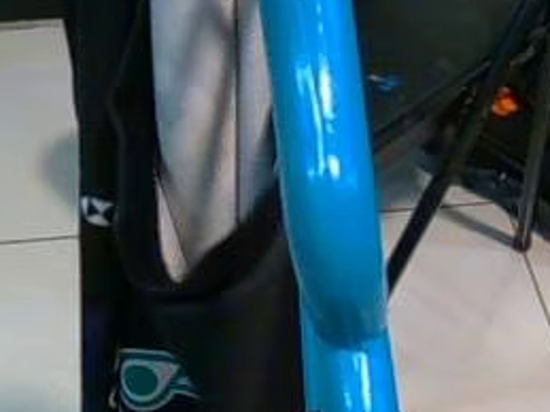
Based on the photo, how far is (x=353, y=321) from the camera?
0.198ft

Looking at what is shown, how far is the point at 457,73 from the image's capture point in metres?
0.812

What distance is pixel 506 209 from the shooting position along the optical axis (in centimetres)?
118.7

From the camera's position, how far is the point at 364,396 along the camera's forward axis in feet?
0.195

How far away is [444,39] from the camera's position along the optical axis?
33.30 inches
